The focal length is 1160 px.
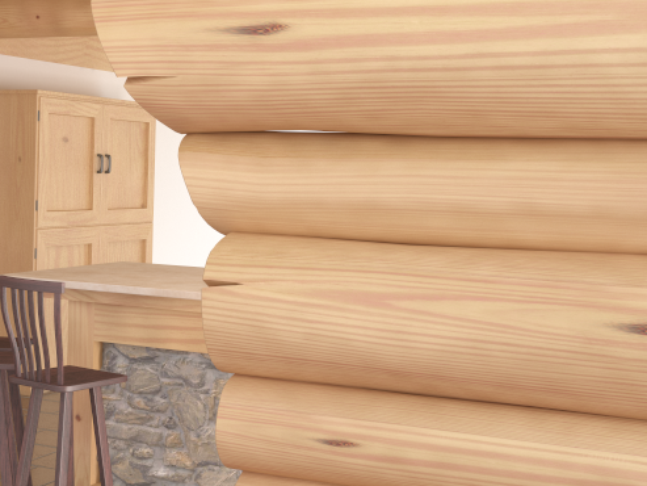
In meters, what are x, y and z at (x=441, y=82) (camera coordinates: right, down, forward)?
(0.33, -0.45, 3.30)

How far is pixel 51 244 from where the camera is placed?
9153 mm

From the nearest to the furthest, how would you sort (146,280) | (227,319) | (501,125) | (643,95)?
1. (643,95)
2. (501,125)
3. (227,319)
4. (146,280)

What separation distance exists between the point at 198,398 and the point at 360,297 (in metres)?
2.40

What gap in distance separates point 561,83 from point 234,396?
4.55 feet

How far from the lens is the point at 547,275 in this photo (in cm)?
328

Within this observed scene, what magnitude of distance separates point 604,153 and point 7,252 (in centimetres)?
664

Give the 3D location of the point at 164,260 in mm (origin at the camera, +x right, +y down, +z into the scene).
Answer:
(-1651, 185, 12019)

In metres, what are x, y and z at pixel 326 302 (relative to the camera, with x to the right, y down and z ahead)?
(0.01, 0.18, 3.47)

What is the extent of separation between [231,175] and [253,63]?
38 centimetres

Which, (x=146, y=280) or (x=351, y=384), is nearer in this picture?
(x=351, y=384)

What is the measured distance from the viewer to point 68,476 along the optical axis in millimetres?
5545

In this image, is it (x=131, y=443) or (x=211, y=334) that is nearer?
(x=211, y=334)

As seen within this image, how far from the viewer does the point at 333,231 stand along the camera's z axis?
3.63 meters

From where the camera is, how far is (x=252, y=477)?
12.2 ft

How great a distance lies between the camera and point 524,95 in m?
3.24

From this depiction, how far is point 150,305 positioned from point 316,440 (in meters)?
2.27

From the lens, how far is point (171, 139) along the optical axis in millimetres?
12005

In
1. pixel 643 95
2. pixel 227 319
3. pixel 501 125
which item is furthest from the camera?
pixel 227 319

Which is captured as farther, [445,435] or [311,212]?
[311,212]

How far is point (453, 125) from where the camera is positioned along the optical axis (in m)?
3.43

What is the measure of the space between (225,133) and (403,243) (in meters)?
0.71

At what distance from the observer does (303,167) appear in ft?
11.9
